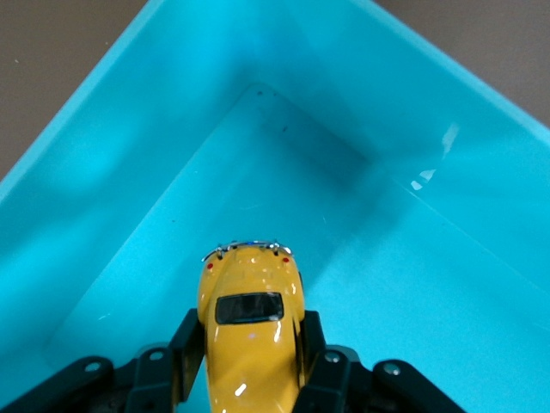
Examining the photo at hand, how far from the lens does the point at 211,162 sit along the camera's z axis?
0.671 ft

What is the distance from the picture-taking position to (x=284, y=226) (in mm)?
201

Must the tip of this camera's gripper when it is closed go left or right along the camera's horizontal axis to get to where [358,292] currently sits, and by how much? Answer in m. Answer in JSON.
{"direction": "right", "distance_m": 0.059}

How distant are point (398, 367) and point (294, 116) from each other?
0.494ft

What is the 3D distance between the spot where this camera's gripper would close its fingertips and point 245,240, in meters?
0.055

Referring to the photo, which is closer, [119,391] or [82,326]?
[119,391]

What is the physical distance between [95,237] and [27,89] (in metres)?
0.120

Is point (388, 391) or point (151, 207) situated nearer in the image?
point (388, 391)

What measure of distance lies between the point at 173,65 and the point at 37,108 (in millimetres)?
129

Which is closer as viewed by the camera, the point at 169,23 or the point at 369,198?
the point at 169,23

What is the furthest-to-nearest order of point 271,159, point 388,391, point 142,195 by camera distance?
point 271,159 > point 142,195 > point 388,391

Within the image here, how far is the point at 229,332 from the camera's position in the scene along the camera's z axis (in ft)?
0.414

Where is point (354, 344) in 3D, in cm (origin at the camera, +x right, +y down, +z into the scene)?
(4.6, 8.1, 19.6)

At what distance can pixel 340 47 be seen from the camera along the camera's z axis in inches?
5.70

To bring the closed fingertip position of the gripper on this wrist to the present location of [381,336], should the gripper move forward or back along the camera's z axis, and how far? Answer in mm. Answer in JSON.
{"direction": "forward", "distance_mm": 32}

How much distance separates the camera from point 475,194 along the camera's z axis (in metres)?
0.173

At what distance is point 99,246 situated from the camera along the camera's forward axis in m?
0.177

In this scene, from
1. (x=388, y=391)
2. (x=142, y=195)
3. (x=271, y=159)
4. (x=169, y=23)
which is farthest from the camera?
(x=271, y=159)

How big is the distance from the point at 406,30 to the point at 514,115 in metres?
0.052

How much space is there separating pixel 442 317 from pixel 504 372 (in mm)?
48

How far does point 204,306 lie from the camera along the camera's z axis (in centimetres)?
13.7

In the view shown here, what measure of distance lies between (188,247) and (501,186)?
170 mm

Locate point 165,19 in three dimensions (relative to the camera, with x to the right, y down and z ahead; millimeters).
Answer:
(-40, -68, 118)

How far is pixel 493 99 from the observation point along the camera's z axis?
12.5 cm

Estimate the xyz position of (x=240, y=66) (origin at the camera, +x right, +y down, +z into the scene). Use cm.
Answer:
(-2.1, -8.1, 18.9)

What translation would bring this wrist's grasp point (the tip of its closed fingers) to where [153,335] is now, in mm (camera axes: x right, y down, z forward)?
(-63, 16, 33)

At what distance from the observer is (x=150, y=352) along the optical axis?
0.118m
